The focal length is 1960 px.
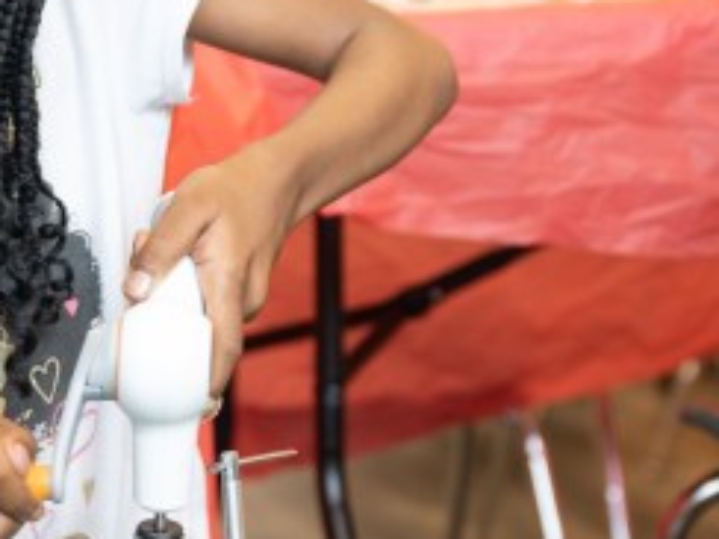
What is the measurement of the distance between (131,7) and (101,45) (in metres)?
0.03

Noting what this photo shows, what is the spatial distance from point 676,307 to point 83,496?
117 cm

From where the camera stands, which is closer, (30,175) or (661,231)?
(30,175)

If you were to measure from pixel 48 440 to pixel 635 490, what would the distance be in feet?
6.44

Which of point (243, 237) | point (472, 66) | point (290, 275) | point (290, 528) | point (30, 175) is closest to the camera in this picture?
point (243, 237)

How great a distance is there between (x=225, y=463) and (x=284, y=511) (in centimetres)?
209

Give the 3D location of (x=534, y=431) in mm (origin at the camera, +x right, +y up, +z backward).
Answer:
(185, -171, -2087)

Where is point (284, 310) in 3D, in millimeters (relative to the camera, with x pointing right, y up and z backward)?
(-74, -40, -1921)

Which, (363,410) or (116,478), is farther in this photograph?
(363,410)

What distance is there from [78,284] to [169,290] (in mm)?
285

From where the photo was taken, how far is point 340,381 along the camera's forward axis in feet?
5.37

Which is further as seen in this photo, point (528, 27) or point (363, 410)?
point (363, 410)

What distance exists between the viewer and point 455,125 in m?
1.50

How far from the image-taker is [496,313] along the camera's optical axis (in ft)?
6.49

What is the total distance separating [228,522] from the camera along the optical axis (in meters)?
0.79

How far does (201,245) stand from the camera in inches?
30.0

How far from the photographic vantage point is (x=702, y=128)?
1538 millimetres

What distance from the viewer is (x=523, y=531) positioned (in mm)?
2717

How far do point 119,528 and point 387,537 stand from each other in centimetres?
169

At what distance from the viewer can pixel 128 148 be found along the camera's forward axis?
3.32 ft

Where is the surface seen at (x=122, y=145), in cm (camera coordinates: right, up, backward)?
(-12, 6, -101)

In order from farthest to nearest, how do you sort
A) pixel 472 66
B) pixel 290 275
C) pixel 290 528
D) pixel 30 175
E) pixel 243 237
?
pixel 290 528 > pixel 290 275 > pixel 472 66 > pixel 30 175 > pixel 243 237

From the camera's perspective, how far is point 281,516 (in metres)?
2.81
